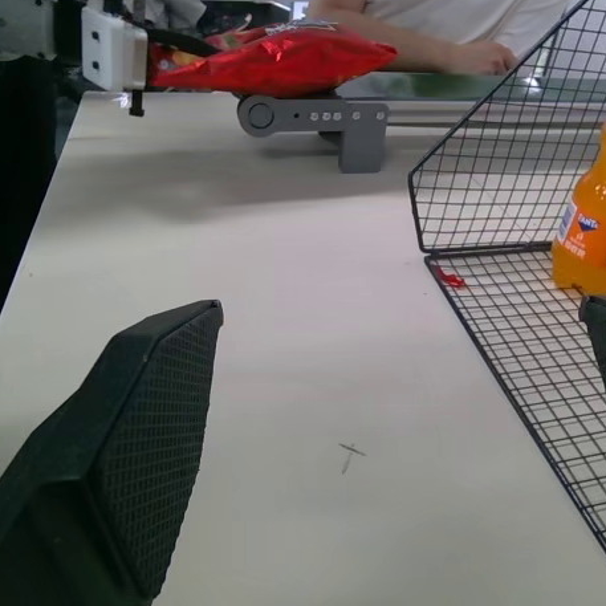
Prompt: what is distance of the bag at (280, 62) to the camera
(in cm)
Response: 44.5

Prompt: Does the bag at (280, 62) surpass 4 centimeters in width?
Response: yes

